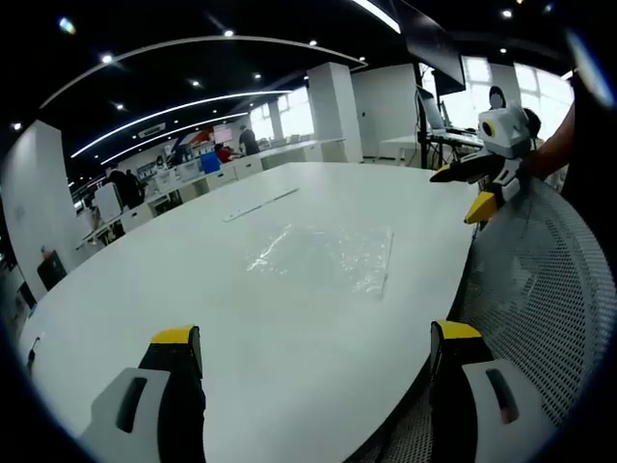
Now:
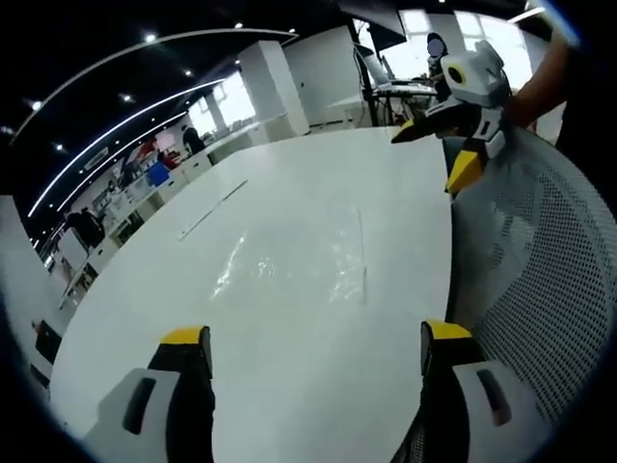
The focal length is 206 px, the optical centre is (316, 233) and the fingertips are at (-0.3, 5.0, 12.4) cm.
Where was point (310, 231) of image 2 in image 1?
[344, 242]
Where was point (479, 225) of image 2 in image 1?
[489, 254]
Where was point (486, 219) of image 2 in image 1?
[495, 250]
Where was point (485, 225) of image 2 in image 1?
[494, 255]
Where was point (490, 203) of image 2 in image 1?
[501, 238]
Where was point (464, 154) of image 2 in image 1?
[483, 194]
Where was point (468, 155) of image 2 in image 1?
[485, 195]
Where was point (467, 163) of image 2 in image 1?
[483, 201]
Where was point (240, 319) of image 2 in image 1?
[260, 300]
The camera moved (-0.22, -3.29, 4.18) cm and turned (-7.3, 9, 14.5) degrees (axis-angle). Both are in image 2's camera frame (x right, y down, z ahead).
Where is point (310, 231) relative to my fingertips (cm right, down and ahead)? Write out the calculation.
Same point in image 1: (344, 242)
Lens distortion: small
Without the rotation = (344, 242) rotated by (7.3, -9, -14.5) degrees = (310, 213)
Parallax in y = 213 − 231 = -18 px
Pixels from centre = 213 − 233 = -20 px
Depth = (focal length × move down − pixels from centre × move ahead) ÷ parallax = (206 × (-3.29) − (-20) × 4.18) ÷ (-18) = (-677.74 − (-83.6)) ÷ (-18) = -594.14 ÷ (-18) = 33.0 cm
Right of the camera ≈ -0.8 cm
Down from the camera ≈ -0.3 cm
From the fingertips = (right, down, depth) − fingertips = (-0.8, -0.3, 33.0) − (-0.3, 5.0, 12.4) = (-0.5, -5.3, 20.6) cm
Would closing now pinch that exact spot? no
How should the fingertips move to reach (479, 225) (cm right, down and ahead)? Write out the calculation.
Same point in image 1: (489, 254)
Lens distortion: too large to triangulate
Depth by eye ≈ 20.4 cm
Right of the camera ≈ 21.1 cm
Down from the camera ≈ -1.1 cm
From the fingertips = (right, down, depth) − fingertips = (21.1, -1.1, 20.4) − (-0.3, 5.0, 12.4) = (21.4, -6.1, 8.0) cm
Would closing now pinch that exact spot? no
